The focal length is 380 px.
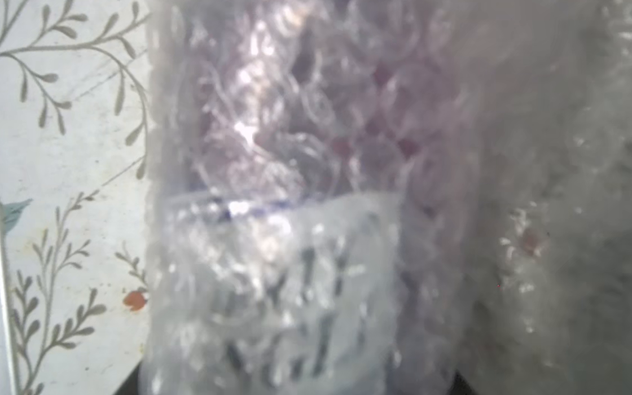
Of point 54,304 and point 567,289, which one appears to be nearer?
point 567,289

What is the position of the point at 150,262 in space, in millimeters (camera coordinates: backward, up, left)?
(-123, -18, 53)

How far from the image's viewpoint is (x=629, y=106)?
0.320 ft

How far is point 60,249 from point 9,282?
0.024m

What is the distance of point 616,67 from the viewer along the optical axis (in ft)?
0.316

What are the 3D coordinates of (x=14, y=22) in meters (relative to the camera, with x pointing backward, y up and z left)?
(-0.119, 0.056, 0.104)

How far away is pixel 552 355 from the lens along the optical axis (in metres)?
0.110

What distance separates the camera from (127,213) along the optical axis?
123 mm

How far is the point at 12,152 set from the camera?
0.127 meters

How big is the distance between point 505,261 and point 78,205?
0.435 ft

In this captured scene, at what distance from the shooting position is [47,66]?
120mm

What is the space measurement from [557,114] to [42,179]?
0.523 ft

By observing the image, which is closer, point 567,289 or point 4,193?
point 567,289

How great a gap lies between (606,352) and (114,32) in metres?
0.165

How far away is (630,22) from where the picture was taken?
9.4 cm

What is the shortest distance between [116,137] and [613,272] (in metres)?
0.147

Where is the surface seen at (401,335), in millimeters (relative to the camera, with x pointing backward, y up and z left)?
(-68, -21, -14)

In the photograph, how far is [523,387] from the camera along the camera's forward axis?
113 millimetres

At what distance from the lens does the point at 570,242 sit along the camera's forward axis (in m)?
0.105

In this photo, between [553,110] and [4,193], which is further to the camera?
[4,193]

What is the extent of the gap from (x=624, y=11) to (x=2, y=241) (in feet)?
0.659
